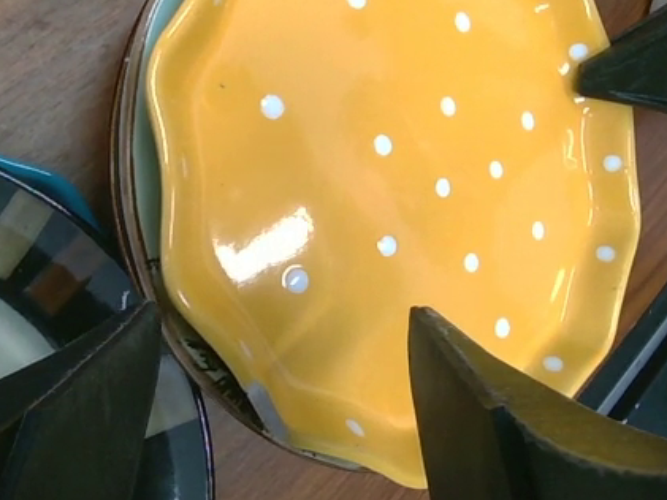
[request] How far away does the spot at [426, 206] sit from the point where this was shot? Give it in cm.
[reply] 20.8
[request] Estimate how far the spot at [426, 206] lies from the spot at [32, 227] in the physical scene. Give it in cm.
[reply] 12.3
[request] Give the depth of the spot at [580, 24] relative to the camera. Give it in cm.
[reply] 23.4
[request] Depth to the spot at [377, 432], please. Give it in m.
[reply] 0.185
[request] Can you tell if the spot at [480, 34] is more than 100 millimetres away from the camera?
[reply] yes
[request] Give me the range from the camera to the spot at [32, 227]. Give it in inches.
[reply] 7.0
